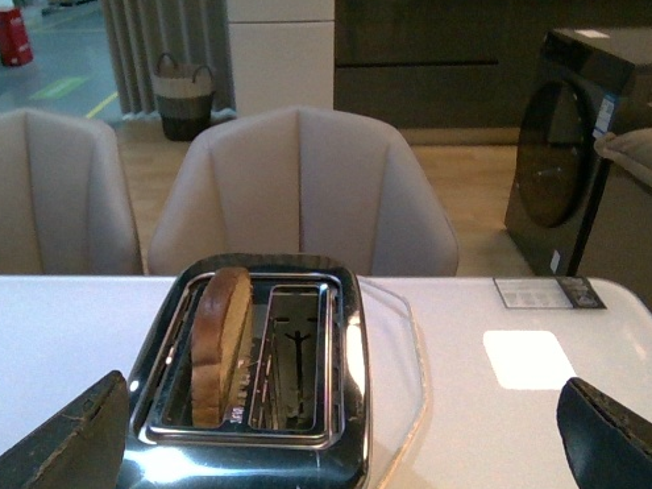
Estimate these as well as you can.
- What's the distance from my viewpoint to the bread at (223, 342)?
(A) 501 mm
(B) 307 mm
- B
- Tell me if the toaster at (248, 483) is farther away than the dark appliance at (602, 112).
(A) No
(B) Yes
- A
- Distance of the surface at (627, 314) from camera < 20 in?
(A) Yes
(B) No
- B
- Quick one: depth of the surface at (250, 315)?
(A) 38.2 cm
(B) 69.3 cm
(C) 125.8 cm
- A
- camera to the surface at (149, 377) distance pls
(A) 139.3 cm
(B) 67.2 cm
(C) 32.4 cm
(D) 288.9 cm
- C
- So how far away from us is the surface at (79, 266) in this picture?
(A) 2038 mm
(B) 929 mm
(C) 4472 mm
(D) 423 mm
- B
